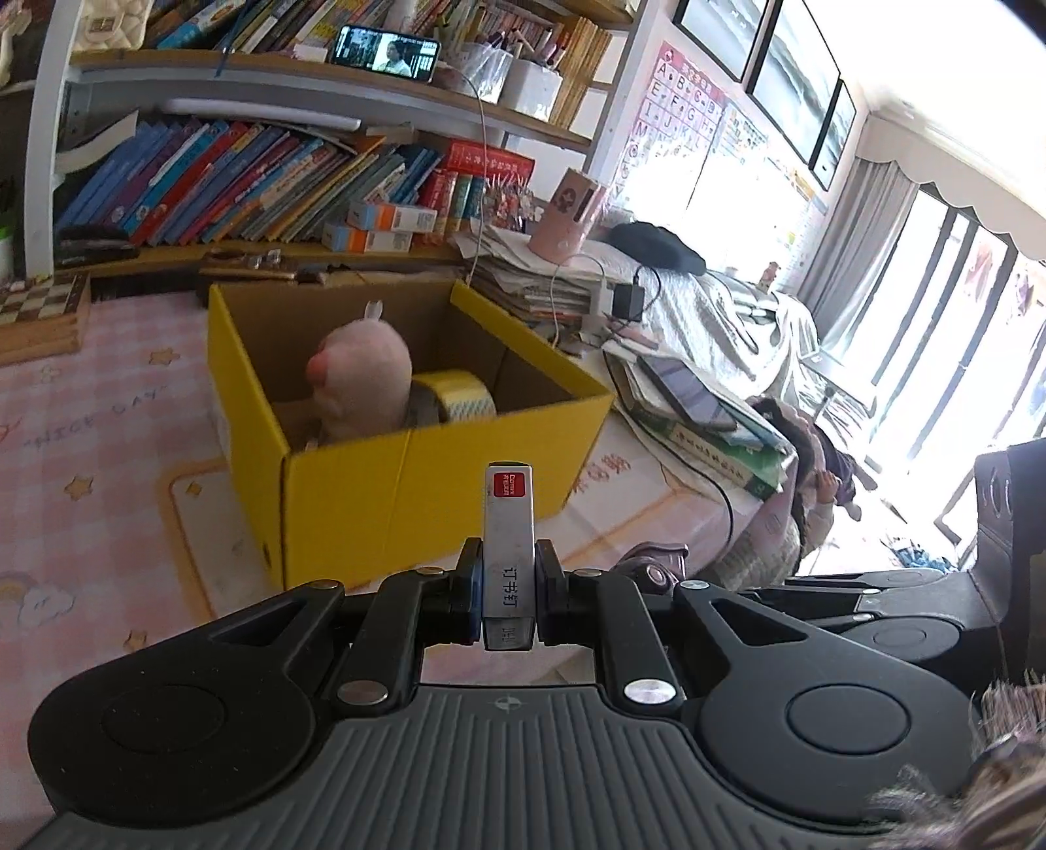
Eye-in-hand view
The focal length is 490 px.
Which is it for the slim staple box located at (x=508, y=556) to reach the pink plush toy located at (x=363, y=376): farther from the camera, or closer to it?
Farther

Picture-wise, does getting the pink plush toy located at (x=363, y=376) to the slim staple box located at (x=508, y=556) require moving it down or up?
Down

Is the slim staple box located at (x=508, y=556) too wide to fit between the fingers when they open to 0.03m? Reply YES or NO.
NO

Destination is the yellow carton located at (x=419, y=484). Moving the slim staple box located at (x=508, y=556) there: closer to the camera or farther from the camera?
Farther

